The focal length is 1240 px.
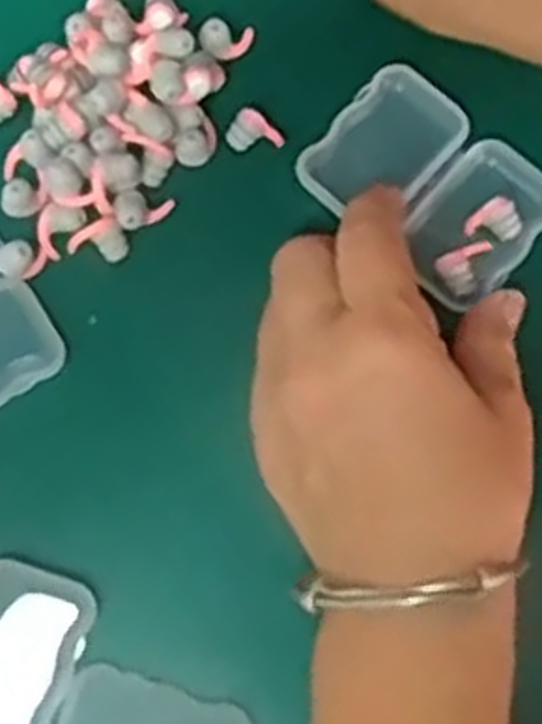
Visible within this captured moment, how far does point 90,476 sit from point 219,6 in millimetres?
167

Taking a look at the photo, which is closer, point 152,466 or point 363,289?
point 363,289

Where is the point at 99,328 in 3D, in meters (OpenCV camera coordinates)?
(-0.055, -0.011, 0.397)

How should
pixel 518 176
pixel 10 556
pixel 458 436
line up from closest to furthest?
pixel 458 436
pixel 10 556
pixel 518 176

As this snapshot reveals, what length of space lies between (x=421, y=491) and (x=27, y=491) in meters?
0.124

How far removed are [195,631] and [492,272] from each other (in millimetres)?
146

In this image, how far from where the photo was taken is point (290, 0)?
422 mm

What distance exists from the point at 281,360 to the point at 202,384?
4.9 centimetres

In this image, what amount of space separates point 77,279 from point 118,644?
0.115 metres

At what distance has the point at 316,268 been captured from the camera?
36.5 centimetres

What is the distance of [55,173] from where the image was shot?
393mm

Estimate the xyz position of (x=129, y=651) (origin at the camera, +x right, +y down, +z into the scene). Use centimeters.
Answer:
(-4.2, 8.6, 37.5)

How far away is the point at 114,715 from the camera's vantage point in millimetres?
371

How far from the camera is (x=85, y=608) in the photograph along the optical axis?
36.8cm

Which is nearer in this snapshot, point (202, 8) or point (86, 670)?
point (86, 670)

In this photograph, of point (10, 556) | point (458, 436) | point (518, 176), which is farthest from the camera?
point (518, 176)

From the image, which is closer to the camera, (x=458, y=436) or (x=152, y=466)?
(x=458, y=436)

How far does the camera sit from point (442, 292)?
1.308 feet

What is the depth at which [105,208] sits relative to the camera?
1.291 ft

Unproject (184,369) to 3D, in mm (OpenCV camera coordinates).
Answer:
(-28, 2, 400)

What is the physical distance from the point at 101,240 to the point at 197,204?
34 millimetres

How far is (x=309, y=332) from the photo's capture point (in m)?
0.353

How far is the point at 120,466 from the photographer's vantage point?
0.389 meters
